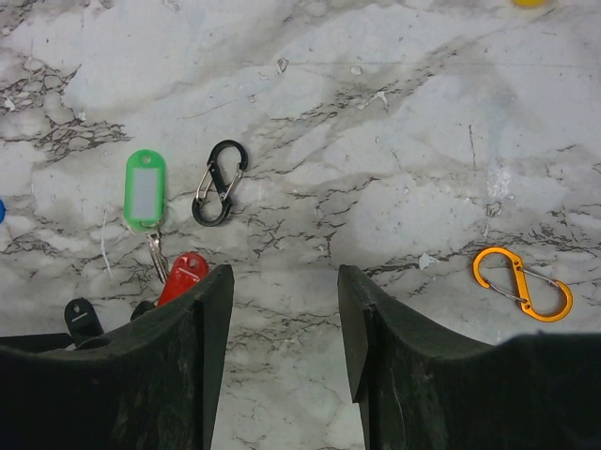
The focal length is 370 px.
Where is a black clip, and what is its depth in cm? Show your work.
Pixel: (223, 189)
Opposite edges: (203, 225), (235, 141)
Apparent span = √((235 - 203)² + (225 - 141)²) = 90 px
Real span ≈ 5.2 cm
Depth = focal length × real span / apparent span = 370 × 5.2 / 90 = 21.4 cm
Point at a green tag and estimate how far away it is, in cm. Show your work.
Pixel: (145, 169)
Opposite edges: (142, 231), (147, 149)
Apparent span = √((147 - 142)² + (231 - 149)²) = 82 px
Real span ≈ 4.9 cm
Depth = focal length × real span / apparent span = 370 × 4.9 / 82 = 22.1 cm
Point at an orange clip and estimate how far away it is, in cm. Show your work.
Pixel: (522, 297)
Opposite edges: (476, 256), (568, 312)
Apparent span = √((568 - 476)² + (312 - 256)²) = 108 px
Real span ≈ 5.2 cm
Depth = focal length × real span / apparent span = 370 × 5.2 / 108 = 17.8 cm
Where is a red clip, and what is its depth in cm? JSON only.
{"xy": [191, 267], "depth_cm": 21.9}
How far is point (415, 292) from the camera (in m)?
0.198
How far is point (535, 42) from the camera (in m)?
0.182
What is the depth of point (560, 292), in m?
0.184
